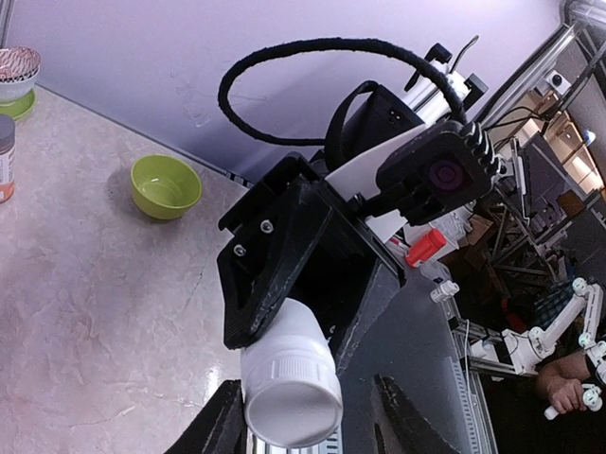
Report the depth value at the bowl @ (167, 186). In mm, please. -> Depth: 500 mm.
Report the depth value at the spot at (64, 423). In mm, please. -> Depth: 226 mm.
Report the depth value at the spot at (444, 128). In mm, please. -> Depth: 123 mm.
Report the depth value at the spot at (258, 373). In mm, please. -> Depth: 90 mm.
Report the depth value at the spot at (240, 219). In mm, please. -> Depth: 179 mm.
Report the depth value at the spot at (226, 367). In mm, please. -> Depth: 381 mm.
